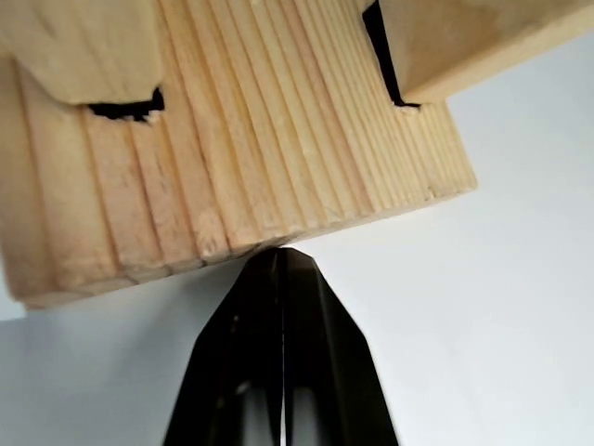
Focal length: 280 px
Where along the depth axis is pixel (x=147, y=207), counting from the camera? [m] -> Somewhere near 0.066m.
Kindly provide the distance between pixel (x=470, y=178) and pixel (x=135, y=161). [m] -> The distance is about 0.125m.
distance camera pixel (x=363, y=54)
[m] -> Around 0.104m.
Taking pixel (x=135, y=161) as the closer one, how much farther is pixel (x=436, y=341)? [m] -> 0.045m, approximately.
